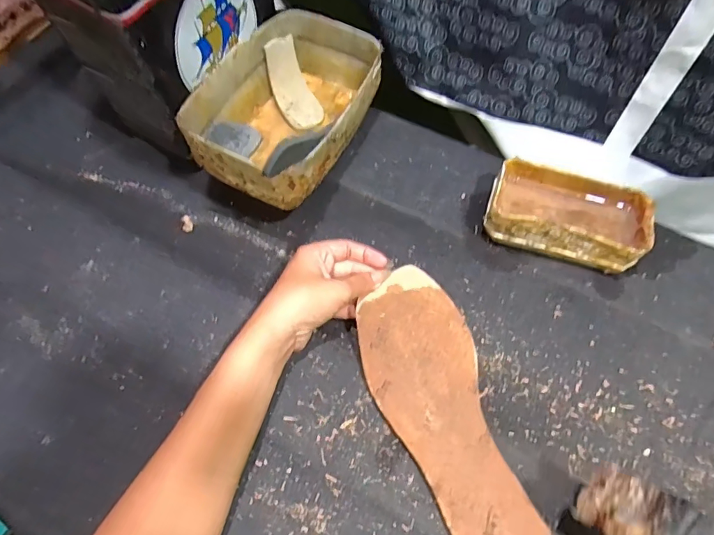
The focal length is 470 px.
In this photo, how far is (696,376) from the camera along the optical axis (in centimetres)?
37.0

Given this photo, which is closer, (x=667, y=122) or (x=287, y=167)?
(x=287, y=167)

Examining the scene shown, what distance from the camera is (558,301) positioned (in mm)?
399

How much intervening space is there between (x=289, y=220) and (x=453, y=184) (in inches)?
6.40

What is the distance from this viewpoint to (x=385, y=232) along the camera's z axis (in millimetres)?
438

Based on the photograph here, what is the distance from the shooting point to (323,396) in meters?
0.356

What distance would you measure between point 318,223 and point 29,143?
1.014 ft

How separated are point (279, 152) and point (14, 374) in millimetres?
269

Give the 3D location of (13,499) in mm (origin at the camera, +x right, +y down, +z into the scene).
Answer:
(-240, 162, 328)

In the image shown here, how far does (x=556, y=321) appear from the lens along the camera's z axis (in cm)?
39.9

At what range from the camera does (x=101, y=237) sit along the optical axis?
1.375 feet

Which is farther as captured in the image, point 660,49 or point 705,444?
point 660,49

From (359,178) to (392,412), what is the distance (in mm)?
217

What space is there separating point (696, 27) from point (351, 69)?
0.301m

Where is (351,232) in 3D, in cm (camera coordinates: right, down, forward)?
(-0.6, -3.4, 44.8)

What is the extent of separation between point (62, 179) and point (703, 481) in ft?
2.037

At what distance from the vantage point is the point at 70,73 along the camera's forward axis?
0.507 meters

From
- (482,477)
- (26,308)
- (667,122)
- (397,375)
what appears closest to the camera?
(482,477)

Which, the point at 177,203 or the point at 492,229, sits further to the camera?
the point at 177,203

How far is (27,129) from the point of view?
485mm

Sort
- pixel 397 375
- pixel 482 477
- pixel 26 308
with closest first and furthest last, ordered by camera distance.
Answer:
1. pixel 482 477
2. pixel 397 375
3. pixel 26 308

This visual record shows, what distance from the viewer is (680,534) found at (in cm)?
24.1

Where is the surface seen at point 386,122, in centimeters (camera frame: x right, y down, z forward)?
(3.0, -14.7, 47.3)
